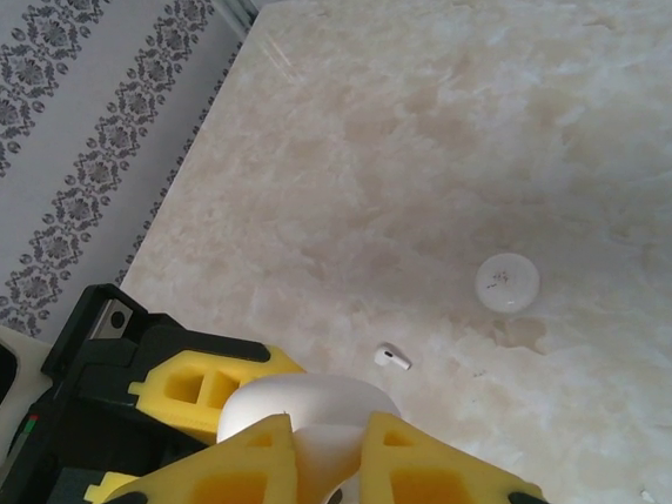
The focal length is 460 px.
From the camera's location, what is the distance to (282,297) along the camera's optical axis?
489 mm

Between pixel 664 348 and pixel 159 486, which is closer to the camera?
pixel 159 486

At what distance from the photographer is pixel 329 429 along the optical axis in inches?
3.55

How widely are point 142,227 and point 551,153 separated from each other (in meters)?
0.587

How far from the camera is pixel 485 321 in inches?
14.89

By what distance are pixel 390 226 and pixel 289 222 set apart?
5.01 inches

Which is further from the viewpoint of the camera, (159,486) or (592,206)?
(592,206)

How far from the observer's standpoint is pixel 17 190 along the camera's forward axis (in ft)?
1.887

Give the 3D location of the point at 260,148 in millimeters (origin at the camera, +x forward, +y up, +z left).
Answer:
(613, 136, 100)

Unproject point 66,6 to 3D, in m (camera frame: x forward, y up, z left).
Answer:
(0.590, 0.315, 0.346)

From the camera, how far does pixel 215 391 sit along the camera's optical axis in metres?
0.127

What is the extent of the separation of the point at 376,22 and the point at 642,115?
1.140 ft

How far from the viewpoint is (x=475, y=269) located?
0.401 metres

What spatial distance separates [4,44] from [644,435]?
740 millimetres

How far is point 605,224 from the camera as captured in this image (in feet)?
1.201

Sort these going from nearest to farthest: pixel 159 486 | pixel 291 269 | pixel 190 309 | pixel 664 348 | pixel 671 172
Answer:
pixel 159 486 → pixel 664 348 → pixel 671 172 → pixel 291 269 → pixel 190 309

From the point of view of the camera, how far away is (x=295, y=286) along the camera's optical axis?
1.600 ft

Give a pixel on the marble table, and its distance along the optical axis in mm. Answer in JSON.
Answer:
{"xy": [444, 158], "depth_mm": 466}

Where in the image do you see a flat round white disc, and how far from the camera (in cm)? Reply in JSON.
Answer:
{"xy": [506, 281], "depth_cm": 36.3}
